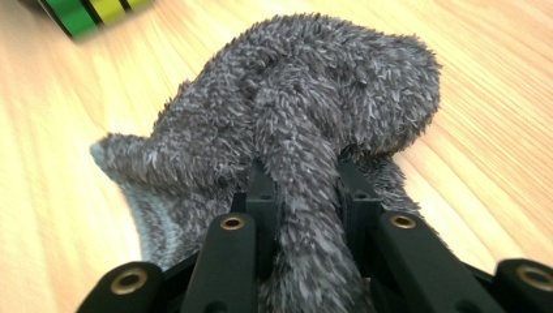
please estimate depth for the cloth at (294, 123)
3.4in or so.
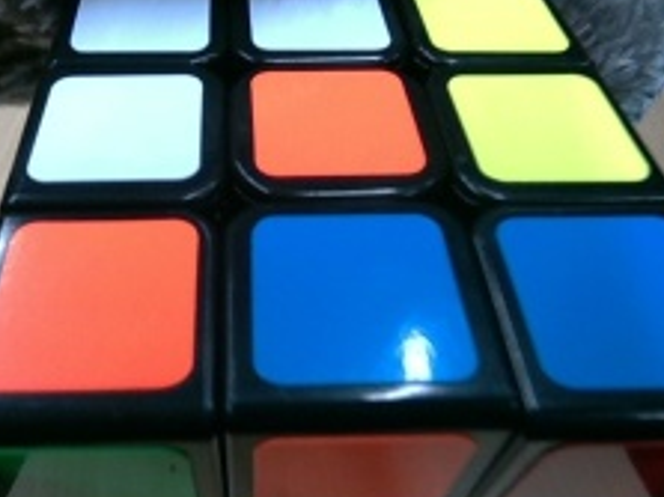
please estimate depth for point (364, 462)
2.6in or so.
